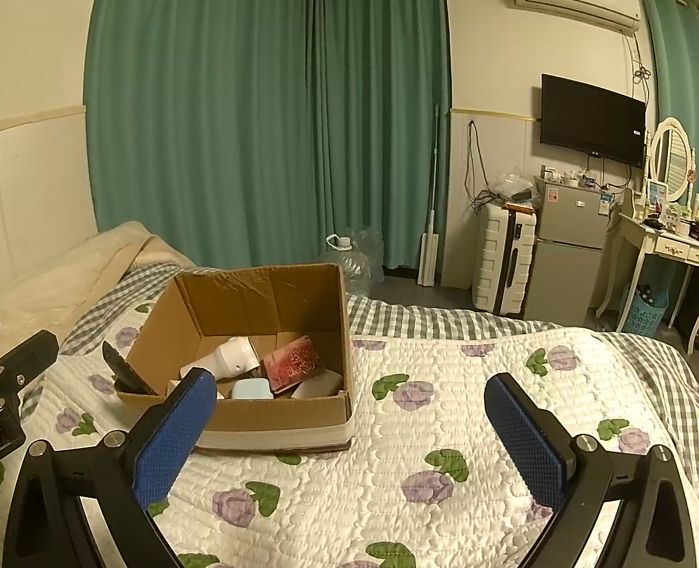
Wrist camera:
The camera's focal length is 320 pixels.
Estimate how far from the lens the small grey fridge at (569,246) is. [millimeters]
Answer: 1380
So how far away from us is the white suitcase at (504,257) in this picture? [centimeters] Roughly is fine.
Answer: 153
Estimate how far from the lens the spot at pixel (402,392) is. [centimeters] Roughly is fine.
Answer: 35
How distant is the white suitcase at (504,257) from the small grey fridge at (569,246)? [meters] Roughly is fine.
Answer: 0.37
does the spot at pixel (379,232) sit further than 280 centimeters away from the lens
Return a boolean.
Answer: false
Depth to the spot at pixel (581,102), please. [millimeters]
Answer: 1276
